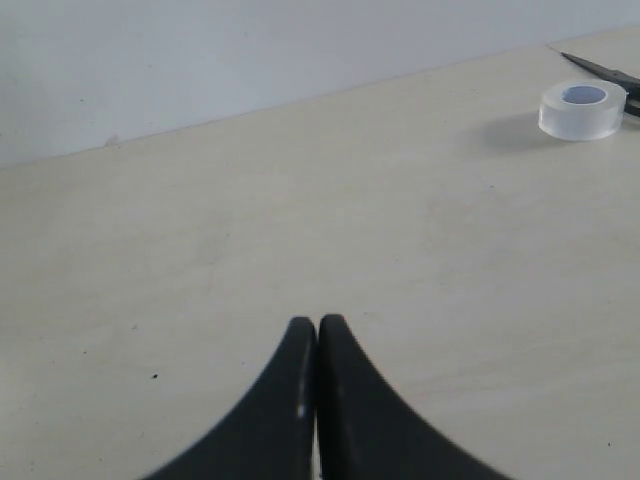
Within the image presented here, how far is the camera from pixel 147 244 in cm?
45.8

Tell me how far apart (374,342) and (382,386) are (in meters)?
0.240

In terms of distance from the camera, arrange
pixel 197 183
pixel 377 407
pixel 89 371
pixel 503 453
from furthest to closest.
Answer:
1. pixel 197 183
2. pixel 89 371
3. pixel 503 453
4. pixel 377 407

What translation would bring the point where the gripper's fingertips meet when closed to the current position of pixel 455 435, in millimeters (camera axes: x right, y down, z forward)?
(72, 82, 141)

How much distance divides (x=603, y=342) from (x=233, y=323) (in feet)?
0.775

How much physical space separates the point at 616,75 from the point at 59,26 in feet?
2.036

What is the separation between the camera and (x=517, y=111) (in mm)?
524

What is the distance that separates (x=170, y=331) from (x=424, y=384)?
185 mm

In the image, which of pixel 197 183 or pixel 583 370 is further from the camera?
pixel 197 183

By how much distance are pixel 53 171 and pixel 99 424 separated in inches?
16.58

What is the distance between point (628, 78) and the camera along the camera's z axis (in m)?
0.518

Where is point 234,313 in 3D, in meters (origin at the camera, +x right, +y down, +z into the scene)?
(-0.062, 0.069, 0.364)

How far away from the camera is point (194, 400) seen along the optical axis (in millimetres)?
309

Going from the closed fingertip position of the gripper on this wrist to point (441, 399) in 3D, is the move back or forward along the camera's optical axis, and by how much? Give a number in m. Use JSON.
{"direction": "forward", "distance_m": 0.159}

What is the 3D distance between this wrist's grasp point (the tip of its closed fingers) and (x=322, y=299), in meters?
0.240

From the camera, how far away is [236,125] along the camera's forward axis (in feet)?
2.091

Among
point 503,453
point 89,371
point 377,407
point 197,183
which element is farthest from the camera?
point 197,183

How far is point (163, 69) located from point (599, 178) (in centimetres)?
49.4

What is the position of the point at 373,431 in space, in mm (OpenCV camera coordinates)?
(8, 30, 71)

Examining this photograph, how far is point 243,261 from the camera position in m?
0.411

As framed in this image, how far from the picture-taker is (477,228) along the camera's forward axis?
38.9 centimetres

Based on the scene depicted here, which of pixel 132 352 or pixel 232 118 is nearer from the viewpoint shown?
pixel 132 352

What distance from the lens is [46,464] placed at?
29.3cm

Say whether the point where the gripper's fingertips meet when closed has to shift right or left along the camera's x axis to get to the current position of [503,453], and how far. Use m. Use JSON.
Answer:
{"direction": "right", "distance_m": 0.093}

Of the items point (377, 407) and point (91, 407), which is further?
point (91, 407)

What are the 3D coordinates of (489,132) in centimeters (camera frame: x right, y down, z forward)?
(17.3, -8.8, 50.2)

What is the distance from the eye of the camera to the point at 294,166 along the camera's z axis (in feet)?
1.717
